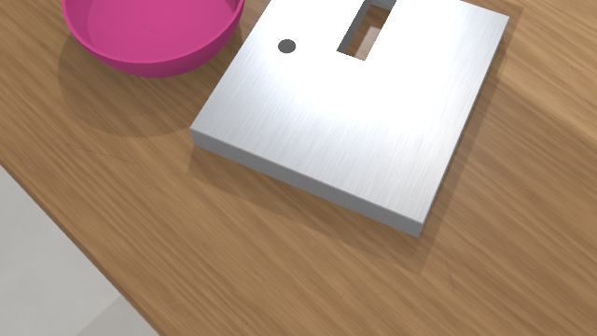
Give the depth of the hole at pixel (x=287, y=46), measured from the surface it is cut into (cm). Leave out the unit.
1.1
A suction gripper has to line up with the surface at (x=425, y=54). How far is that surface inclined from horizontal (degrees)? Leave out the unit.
0
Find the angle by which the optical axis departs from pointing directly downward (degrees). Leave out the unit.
28
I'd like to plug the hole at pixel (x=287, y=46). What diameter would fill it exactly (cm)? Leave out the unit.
0.9
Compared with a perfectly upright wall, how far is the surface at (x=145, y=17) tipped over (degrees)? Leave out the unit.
90
